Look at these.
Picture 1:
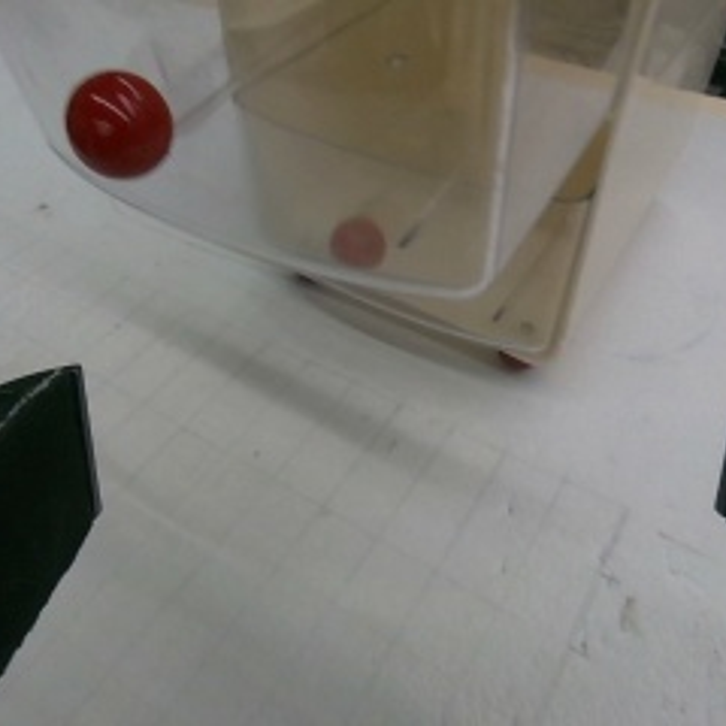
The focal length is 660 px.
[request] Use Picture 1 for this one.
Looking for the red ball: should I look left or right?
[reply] Left.
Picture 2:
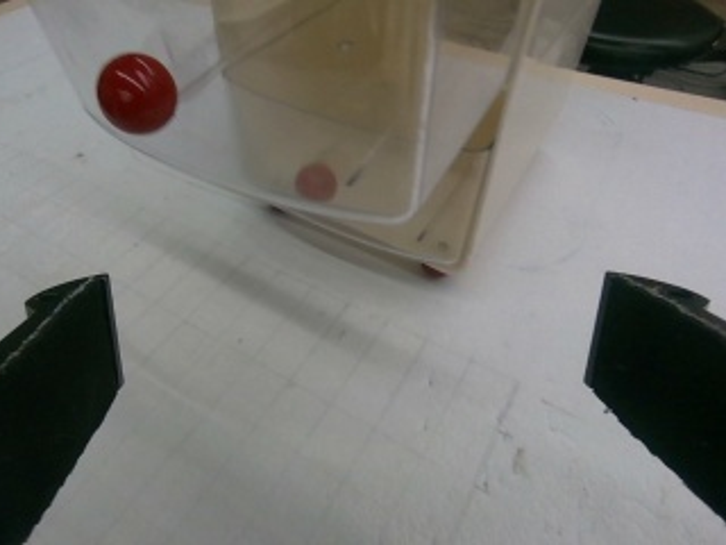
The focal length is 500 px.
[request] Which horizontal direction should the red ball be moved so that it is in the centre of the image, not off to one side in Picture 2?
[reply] Right.
